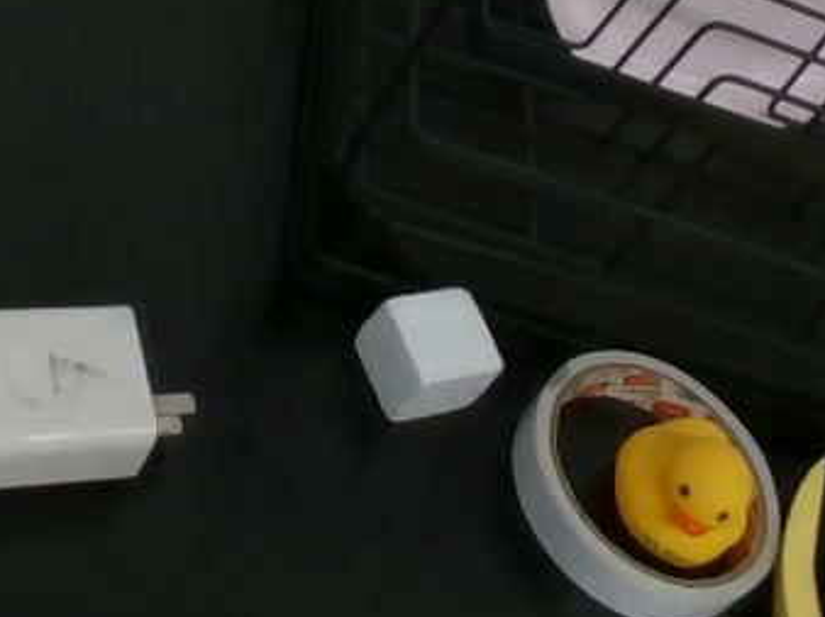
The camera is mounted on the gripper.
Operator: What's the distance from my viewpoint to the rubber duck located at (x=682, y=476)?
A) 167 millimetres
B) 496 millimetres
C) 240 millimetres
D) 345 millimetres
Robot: B
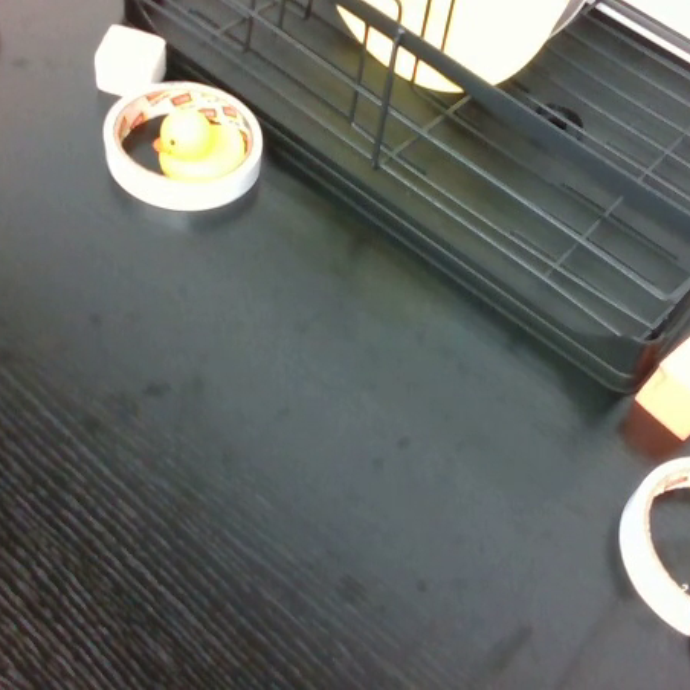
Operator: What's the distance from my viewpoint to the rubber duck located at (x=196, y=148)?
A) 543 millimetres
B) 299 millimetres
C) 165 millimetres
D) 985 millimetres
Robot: A
